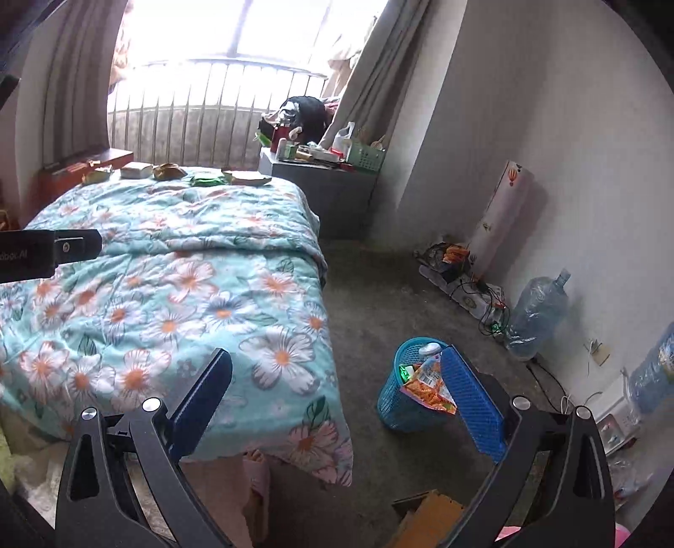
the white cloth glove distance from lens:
not in the image
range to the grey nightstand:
122 centimeters
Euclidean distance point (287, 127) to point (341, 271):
79 centimeters
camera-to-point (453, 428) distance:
68 centimeters
